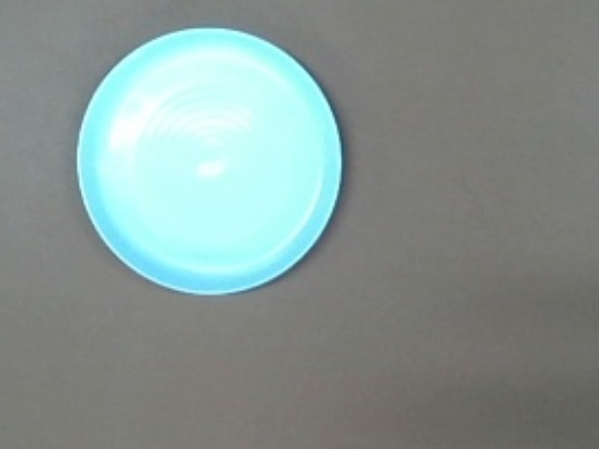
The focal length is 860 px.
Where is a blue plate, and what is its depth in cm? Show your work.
Pixel: (212, 139)
Opposite edges: (209, 29), (209, 293)
Size in the image = 293 - 29 = 264 px
Physical size ~ 18.5 cm
Depth = focal length * physical size / size in the image = 860 * 18.5 / 264 = 60.3 cm
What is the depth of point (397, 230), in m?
0.62
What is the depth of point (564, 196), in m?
0.61
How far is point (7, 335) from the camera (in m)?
0.63
